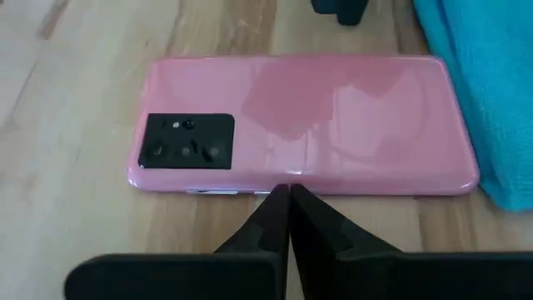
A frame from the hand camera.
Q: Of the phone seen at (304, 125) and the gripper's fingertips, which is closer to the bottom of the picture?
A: The gripper's fingertips.
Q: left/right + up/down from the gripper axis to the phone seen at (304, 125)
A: 0.007 metres right, 0.023 metres up.
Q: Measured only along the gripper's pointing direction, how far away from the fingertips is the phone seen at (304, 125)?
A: 0.024 metres.
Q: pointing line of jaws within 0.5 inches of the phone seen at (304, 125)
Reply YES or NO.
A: NO.
